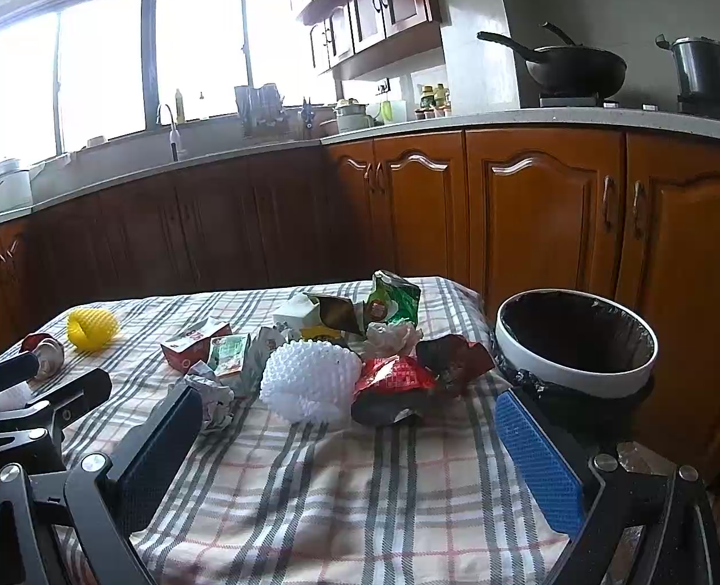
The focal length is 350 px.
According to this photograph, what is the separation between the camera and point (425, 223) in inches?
44.61

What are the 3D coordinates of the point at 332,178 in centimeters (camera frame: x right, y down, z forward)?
(-12.8, -54.1, 160.0)

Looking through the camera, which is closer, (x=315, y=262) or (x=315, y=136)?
(x=315, y=262)

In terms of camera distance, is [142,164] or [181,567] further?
[142,164]

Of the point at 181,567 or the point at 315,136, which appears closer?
the point at 181,567

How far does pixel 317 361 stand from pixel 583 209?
678 millimetres

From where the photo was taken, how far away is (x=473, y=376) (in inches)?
12.36

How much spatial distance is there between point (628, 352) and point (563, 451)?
1.332ft

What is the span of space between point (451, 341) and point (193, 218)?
1.44 metres

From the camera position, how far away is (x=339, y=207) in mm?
1622

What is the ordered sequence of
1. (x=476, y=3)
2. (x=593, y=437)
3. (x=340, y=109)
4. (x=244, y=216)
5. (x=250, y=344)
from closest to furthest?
1. (x=593, y=437)
2. (x=250, y=344)
3. (x=476, y=3)
4. (x=244, y=216)
5. (x=340, y=109)

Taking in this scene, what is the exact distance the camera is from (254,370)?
0.36 metres

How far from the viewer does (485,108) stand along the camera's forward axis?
109.5cm

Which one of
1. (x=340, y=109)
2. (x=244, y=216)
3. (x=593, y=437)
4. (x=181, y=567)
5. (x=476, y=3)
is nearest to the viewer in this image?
(x=181, y=567)

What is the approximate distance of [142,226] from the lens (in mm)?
1316

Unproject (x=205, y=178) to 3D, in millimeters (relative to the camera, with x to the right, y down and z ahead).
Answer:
(-683, -506, 1391)

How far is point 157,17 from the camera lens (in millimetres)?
1475

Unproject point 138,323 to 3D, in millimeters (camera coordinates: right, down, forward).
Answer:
(-377, 54, 515)

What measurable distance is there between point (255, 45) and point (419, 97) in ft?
4.00

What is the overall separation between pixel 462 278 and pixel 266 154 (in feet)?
3.44

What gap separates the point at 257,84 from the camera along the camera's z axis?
1.97 m

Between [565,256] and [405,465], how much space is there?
2.282ft

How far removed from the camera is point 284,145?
59.88 inches
